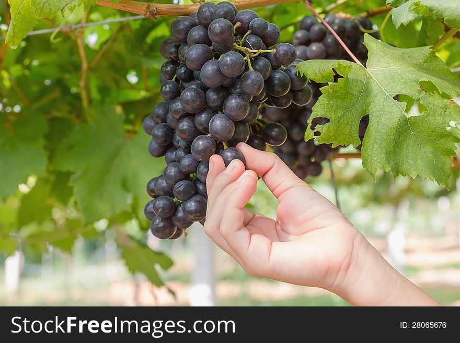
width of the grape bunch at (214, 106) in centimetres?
The physical width of the grape bunch at (214, 106) comes out to 12.7 cm.
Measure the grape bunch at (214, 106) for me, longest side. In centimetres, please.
At full length, the grape bunch at (214, 106) measures close to 22.5 cm.
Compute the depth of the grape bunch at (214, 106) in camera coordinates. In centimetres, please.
From the viewpoint of this photo, the grape bunch at (214, 106) is 61.2 cm away.
